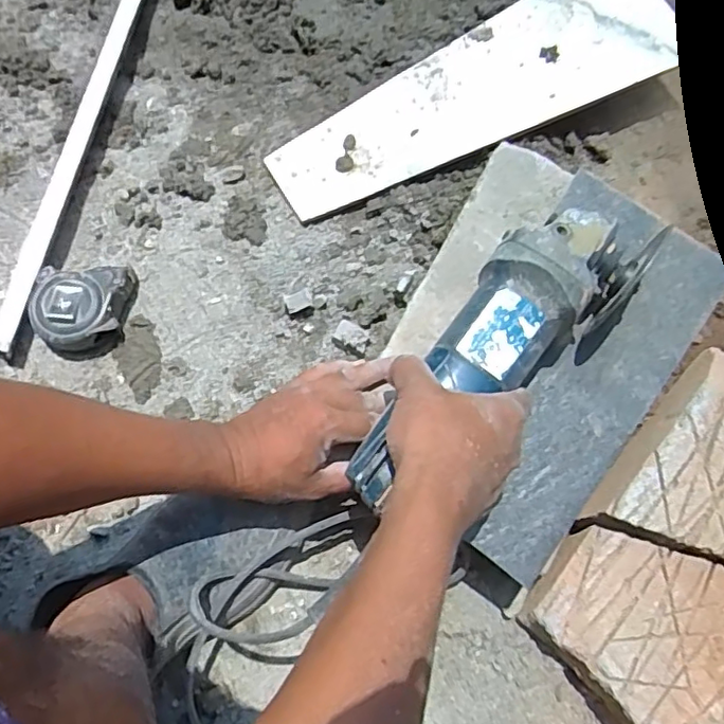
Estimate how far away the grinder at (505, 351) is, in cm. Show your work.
Edge pixels: (582, 209), (375, 512)
Physical span ≈ 25.2 cm
Apparent span = √((582 - 375)² + (512 - 209)²) = 367 px
Focal length ≈ 630 px
Distance = focal length × physical span / apparent span = 630 × 25.2 / 367 = 43.3 cm
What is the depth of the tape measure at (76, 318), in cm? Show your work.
Edge pixels: (27, 307), (132, 307)
Physical span ≈ 9.2 cm
Apparent span = 132 - 27 = 105 px
Distance = focal length × physical span / apparent span = 630 × 9.2 / 105 = 55.2 cm
